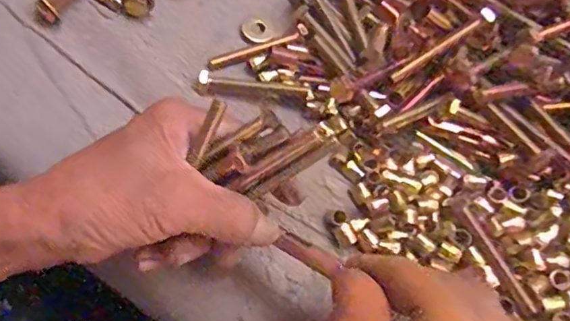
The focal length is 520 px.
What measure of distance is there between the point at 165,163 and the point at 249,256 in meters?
0.081

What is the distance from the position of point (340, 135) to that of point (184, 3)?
13.2 cm

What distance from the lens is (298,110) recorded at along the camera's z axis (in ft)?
1.042

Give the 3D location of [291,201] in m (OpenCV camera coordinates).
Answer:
(0.002, 0.020, 0.261)

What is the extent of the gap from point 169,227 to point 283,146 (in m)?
0.063

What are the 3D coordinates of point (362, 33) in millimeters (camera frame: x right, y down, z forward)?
(44, -77, 336)

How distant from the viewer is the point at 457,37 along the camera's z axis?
32.2cm

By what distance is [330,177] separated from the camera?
303mm

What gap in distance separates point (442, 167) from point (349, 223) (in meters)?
0.067

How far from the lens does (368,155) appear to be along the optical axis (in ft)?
0.988

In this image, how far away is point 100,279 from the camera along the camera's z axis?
26.0 cm

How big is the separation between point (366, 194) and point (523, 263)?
0.269 ft

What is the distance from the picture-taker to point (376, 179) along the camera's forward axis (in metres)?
0.307

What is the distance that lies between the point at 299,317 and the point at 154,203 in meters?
0.106

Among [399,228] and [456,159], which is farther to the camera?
[456,159]

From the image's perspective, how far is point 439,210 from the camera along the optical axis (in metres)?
0.306

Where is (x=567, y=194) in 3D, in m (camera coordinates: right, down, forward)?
(0.150, 0.019, 0.329)

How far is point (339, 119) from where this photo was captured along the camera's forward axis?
0.318m

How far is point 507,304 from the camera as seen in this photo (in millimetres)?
290
